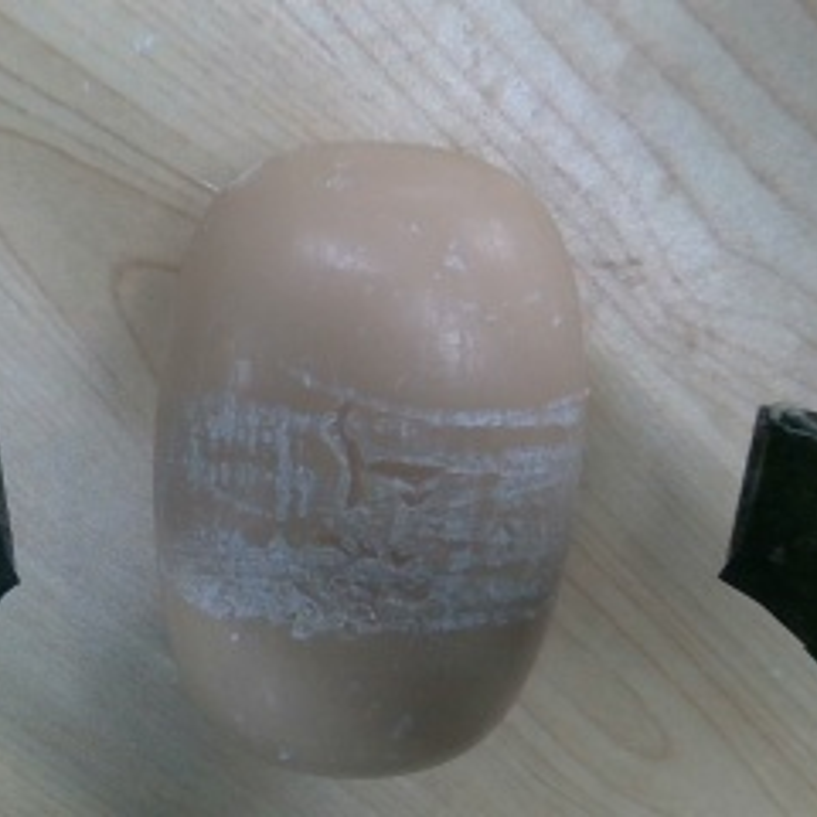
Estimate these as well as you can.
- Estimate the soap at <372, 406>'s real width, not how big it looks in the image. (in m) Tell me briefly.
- To fit around the soap at <372, 406>, the fingers should spread 0.048 metres.
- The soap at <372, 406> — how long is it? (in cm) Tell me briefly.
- Based on the photo, the length of the soap at <372, 406> is estimated at 7.2 centimetres.
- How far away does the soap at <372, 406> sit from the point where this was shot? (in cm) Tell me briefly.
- The distance between the lens and the soap at <372, 406> is 7.6 centimetres.
